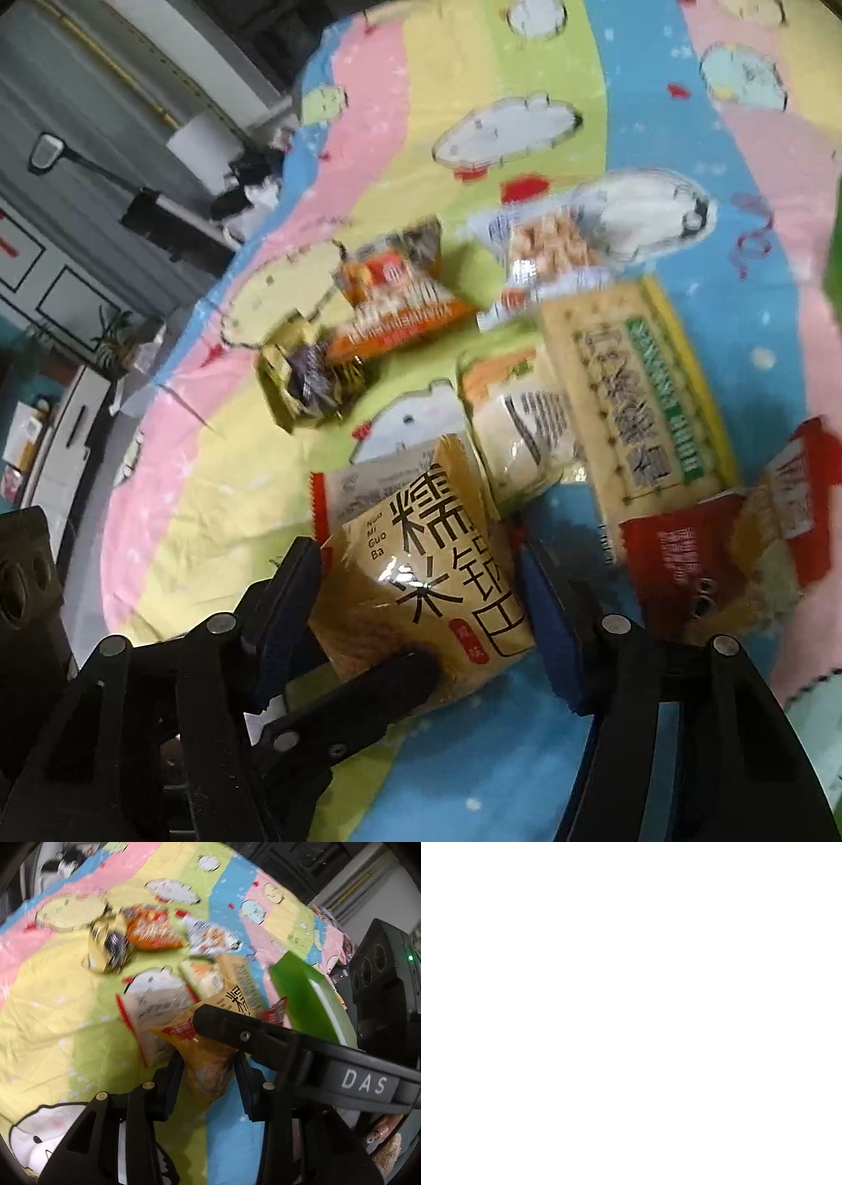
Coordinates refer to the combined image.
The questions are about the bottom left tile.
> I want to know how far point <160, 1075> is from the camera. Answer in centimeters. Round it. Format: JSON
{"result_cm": 9}
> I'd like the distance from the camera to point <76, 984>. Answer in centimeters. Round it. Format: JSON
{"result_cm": 12}
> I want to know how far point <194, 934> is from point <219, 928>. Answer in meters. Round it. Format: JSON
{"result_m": 0.04}
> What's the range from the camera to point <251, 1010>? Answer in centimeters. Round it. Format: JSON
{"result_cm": 19}
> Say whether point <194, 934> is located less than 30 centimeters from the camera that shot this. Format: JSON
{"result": true}
